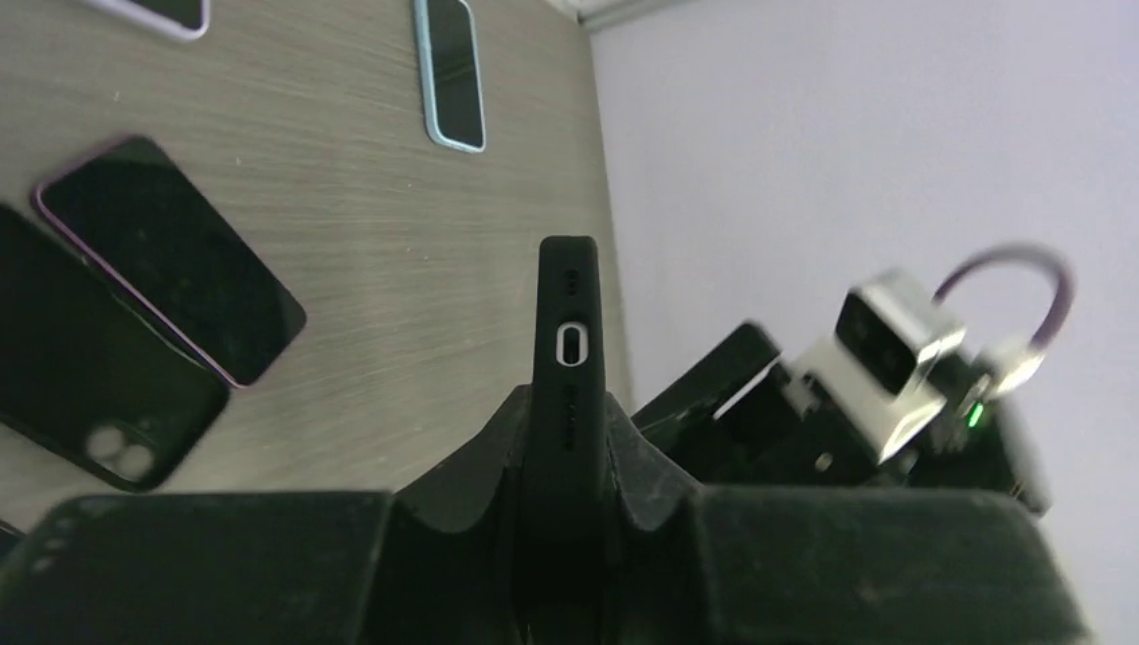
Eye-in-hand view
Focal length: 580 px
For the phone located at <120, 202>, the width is 7.3 cm.
